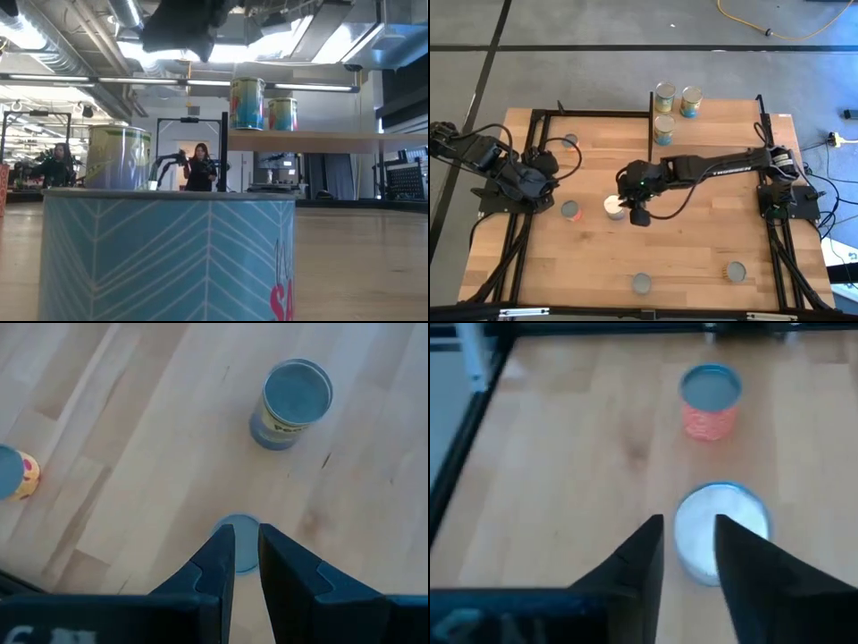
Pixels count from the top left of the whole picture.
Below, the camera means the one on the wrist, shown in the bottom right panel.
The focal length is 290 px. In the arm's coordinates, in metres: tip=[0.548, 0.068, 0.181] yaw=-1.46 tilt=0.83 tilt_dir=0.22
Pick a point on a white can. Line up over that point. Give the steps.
White can: pixel (697, 526)
Spot straight below the gripper: (694, 571)
Offset right in the image ≈ 0.003 m
Offset up in the image ≈ 0.030 m
Image right, in the arm's axes = (cos(yaw), sin(yaw)) = (cos(-1.46), sin(-1.46)) = (0.111, -0.994)
Image up, in the arm's axes = (-sin(yaw), cos(yaw)) = (0.994, 0.111)
Move = offset right × image right + offset up × image up = 0.003 × (0.111, -0.994) + 0.030 × (0.994, 0.111) = (0.030, 0.000) m
New position = tip + move = (0.548, 0.068) + (0.030, 0.000) = (0.578, 0.068) m
Distance to move = √(0.030² + 0.000²) = 0.030 m
Lined up to begin with (within 0.02 m)? 0.030 ≥ 0.02, so no
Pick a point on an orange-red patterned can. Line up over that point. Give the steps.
Orange-red patterned can: pixel (710, 403)
Spot straight below the gripper: (694, 571)
Offset right in the image ≈ 0.024 m
Offset up in the image ≈ 0.168 m
Image right, in the arm's axes = (cos(yaw), sin(yaw)) = (cos(-1.46), sin(-1.46)) = (0.111, -0.994)
Image up, in the arm's axes = (-sin(yaw), cos(yaw)) = (0.994, 0.111)
Move = offset right × image right + offset up × image up = 0.024 × (0.111, -0.994) + 0.168 × (0.994, 0.111) = (0.170, -0.005) m
New position = tip + move = (0.548, 0.068) + (0.170, -0.005) = (0.718, 0.063) m
Distance to move = √(0.170² + (-0.005)²) = 0.170 m
Lined up to begin with (within 0.02 m)? 0.170 ≥ 0.02, so no
